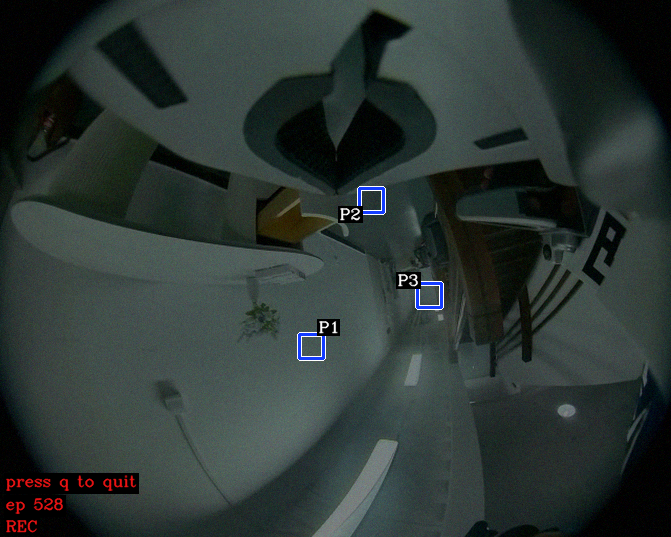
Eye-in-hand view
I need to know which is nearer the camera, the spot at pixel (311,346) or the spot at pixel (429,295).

The spot at pixel (311,346).

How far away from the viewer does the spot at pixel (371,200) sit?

1.55 m.

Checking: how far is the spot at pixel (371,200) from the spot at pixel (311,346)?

1.53 m.

